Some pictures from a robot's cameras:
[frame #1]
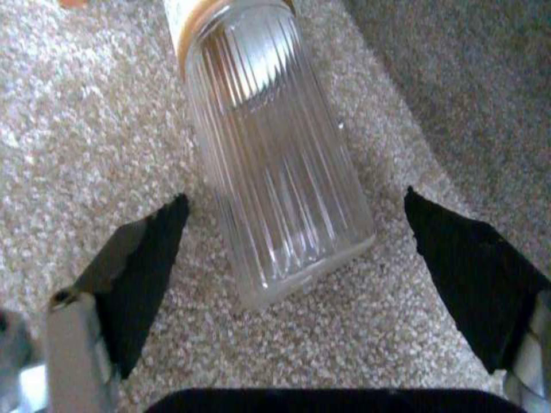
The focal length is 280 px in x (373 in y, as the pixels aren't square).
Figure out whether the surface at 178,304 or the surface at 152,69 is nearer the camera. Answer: the surface at 178,304
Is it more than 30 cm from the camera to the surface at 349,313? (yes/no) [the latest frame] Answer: no
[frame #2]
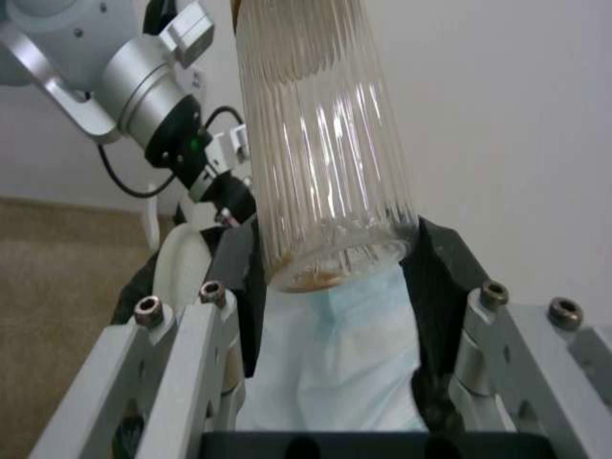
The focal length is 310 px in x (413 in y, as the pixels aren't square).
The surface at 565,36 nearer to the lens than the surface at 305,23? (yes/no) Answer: no
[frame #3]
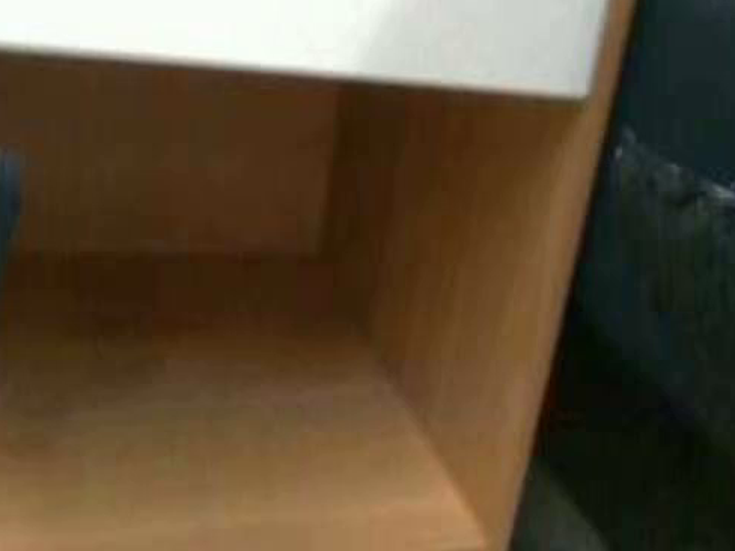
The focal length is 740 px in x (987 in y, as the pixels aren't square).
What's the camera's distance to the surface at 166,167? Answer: approx. 63.9 cm
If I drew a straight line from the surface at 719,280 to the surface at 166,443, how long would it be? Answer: approx. 43.1 cm
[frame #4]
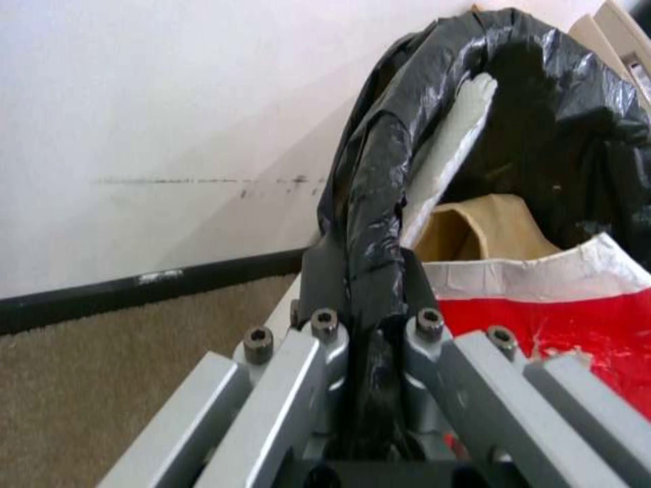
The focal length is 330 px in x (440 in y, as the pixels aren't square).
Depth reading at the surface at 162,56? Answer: approx. 25.3 cm
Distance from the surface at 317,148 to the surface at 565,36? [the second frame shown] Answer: approx. 39.8 cm
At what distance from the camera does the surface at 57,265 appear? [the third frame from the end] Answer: approx. 75.1 cm
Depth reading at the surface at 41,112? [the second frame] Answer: approx. 76.5 cm
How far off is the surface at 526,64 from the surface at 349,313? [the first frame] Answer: approx. 25.2 cm
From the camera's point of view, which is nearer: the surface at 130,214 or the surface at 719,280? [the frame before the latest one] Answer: the surface at 719,280
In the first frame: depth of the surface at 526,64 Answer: approx. 24.3 cm
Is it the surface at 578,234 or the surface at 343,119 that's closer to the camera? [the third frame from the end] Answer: the surface at 343,119
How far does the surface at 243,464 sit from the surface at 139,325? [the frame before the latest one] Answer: approx. 14.7 cm
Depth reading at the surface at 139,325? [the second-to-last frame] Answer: approx. 57.9 cm
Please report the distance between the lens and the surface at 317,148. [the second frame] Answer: approx. 10.0 cm
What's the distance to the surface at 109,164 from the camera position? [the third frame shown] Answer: approx. 61.8 cm
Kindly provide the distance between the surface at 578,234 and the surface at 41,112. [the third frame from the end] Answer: approx. 106.0 cm
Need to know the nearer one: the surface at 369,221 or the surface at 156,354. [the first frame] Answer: the surface at 156,354
